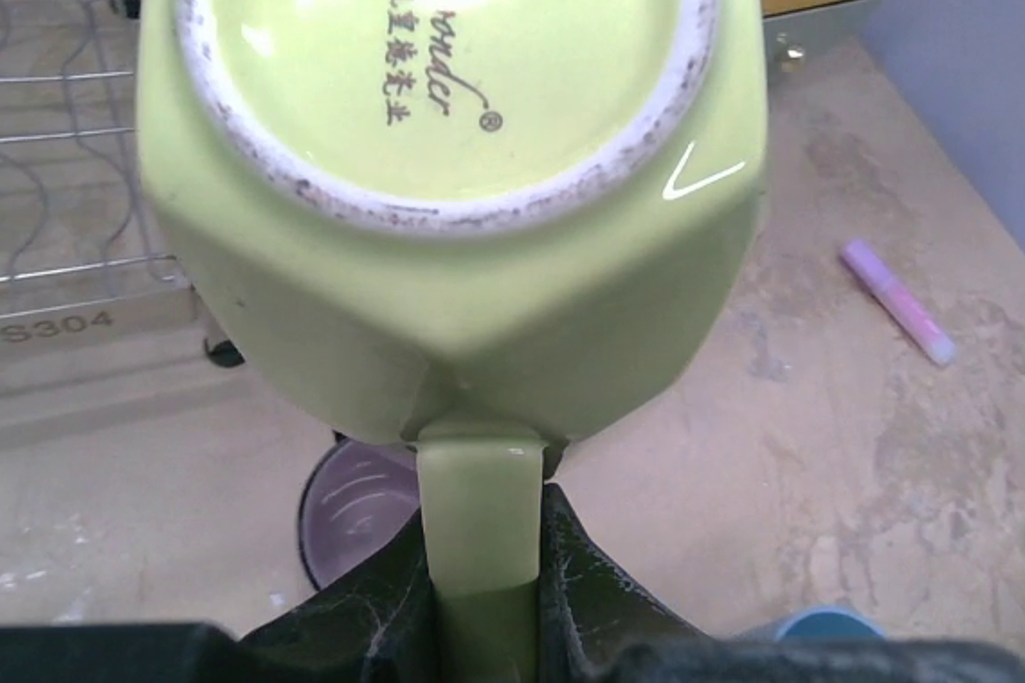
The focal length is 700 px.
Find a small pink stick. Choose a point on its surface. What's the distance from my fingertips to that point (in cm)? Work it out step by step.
Where the fingertips would meet: pixel (499, 499), depth ≈ 14.8 cm
Small pink stick: pixel (860, 256), depth ≈ 54.6 cm
Ahead = object depth − fingertip depth = 54.6 − 14.8 = 39.8 cm
Right of the fingertips ≈ 26.0 cm
Down from the fingertips ≈ -12.2 cm
Distance = √(ahead² + right² + down²) = √(39.8² + 26.0² + (-12.2)²) = 49.1 cm
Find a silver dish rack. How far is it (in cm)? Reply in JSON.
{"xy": [63, 265], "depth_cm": 36.8}
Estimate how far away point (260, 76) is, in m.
0.067
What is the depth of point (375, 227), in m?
0.066
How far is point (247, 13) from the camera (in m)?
0.068
